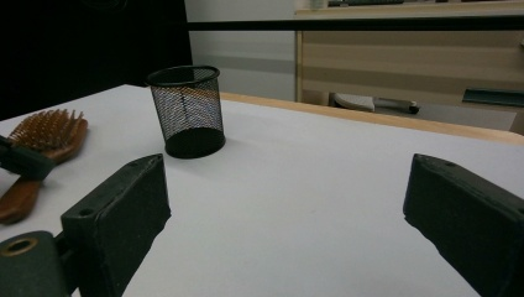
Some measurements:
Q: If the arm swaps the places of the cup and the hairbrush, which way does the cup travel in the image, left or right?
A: Left.
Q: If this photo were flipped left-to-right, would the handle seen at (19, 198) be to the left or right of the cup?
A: Right.
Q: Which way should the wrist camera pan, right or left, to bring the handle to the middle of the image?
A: Left.
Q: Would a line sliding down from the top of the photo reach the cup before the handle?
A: Yes.
